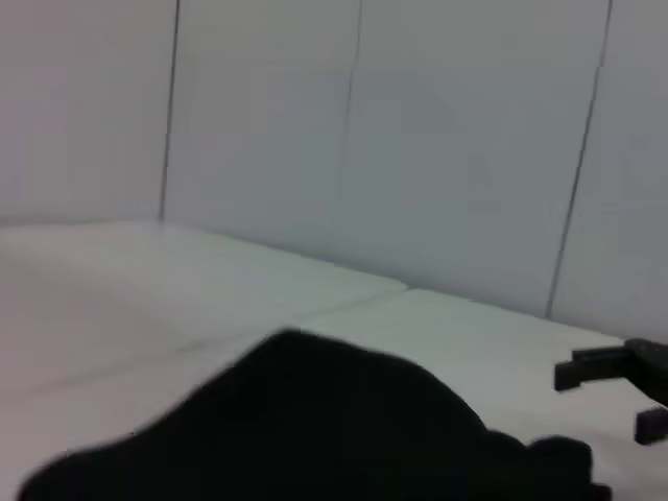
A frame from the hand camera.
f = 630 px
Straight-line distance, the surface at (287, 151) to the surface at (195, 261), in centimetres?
Approx. 26.5 cm.
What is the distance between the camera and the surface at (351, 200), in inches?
Approx. 40.2 in.
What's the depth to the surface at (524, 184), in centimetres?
Approx. 87.6 cm.
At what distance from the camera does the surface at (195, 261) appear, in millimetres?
Approx. 928 mm.
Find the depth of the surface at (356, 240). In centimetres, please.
Approx. 102.4 cm.
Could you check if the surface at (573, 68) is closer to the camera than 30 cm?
No.
